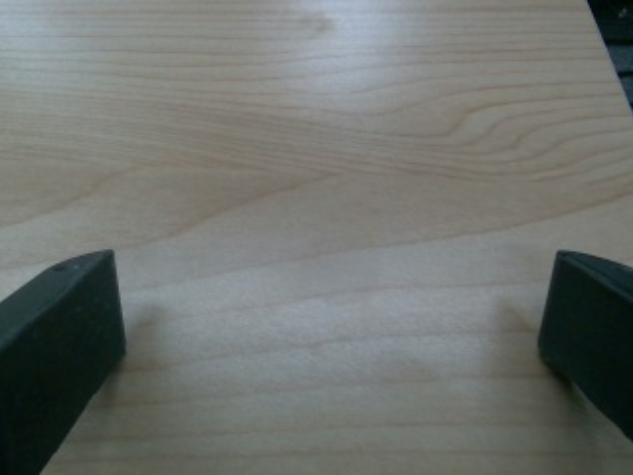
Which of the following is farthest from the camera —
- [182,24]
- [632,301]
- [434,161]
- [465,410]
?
[182,24]

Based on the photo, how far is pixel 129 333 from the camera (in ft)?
0.314

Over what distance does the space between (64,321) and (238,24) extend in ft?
0.384

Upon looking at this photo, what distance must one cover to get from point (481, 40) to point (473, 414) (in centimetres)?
11.6

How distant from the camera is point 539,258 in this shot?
0.108m

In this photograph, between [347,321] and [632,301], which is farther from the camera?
[347,321]

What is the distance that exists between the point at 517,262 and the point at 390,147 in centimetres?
4.5

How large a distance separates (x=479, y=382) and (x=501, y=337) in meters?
0.012

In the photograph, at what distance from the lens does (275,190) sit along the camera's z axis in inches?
4.50

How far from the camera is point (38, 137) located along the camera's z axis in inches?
4.70

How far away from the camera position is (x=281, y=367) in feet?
0.309

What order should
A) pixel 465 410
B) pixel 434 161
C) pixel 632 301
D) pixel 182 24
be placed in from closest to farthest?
pixel 632 301 < pixel 465 410 < pixel 434 161 < pixel 182 24

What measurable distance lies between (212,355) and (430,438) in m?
0.049

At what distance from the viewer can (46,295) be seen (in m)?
0.063

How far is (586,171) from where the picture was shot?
0.121 metres

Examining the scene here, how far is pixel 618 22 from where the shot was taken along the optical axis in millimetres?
1081

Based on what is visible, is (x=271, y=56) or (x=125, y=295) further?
(x=271, y=56)

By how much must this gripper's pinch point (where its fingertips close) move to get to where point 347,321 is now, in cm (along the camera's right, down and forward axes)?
(0.4, 1.3, -1.3)

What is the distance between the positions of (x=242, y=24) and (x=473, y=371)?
12.7cm

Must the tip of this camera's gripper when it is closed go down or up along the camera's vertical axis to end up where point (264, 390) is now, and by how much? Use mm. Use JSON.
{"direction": "down", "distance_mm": 26}

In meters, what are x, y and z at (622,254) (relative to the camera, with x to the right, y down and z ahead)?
(0.076, 0.004, 0.110)

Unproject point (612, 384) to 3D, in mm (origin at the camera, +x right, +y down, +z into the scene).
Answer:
(48, 24, 72)

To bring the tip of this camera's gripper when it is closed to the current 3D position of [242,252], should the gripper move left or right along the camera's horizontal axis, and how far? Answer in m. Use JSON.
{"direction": "left", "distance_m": 0.021}

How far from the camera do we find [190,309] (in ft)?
0.324

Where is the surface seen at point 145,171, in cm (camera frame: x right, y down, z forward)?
(-4.7, -1.8, 11.5)

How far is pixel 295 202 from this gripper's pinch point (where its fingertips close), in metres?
0.018

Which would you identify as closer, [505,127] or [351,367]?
[351,367]
